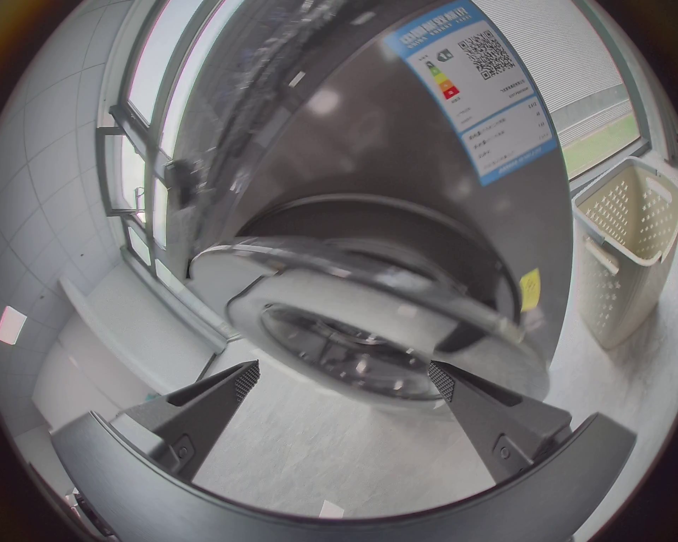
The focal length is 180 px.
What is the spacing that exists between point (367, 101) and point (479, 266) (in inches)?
6.10

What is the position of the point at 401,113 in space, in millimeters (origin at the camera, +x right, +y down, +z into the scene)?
(37, -94, 86)

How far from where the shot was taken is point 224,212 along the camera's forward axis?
0.175m

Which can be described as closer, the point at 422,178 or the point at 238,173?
the point at 422,178

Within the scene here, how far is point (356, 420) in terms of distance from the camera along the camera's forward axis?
600mm

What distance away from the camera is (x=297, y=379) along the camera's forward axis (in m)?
1.029

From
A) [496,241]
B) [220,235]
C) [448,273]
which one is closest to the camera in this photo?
[496,241]

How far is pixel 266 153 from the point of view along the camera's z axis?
0.406ft

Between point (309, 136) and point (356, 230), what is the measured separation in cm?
8.3

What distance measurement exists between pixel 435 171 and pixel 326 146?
75 millimetres

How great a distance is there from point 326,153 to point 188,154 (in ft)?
0.502

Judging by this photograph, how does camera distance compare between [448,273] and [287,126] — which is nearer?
[287,126]

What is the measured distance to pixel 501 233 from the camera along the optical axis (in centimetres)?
11.0

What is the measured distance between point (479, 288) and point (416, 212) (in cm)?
10.6

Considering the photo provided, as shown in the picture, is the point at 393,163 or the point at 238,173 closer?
the point at 393,163

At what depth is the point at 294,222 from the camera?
0.168 metres

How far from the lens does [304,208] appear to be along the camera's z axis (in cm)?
15.3

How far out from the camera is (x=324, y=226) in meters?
0.162

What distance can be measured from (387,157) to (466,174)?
0.054 metres

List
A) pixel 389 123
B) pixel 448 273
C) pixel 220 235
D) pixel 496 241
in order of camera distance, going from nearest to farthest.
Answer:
pixel 389 123, pixel 496 241, pixel 448 273, pixel 220 235

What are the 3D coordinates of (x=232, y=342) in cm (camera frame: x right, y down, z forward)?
(-179.6, 122.9, 269.9)

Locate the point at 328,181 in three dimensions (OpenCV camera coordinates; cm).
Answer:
(-0.8, -6.7, 12.9)

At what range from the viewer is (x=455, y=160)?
0.094 meters
